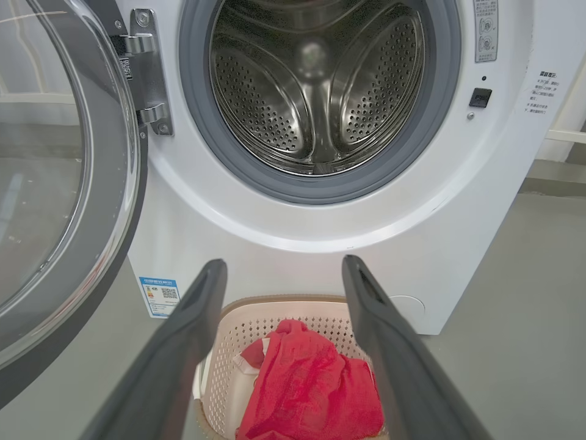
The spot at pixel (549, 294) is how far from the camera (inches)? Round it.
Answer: It's 27 inches away.
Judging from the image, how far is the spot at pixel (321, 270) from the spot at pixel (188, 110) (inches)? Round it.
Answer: roughly 12 inches
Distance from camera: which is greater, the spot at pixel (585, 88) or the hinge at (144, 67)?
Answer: It would be the spot at pixel (585, 88).
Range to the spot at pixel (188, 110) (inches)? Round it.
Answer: Approximately 14 inches.
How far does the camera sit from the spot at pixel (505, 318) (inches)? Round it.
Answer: 25 inches.
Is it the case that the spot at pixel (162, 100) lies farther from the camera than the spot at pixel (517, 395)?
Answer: nope
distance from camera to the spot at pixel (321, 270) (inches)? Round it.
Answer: I'd estimate 19 inches.
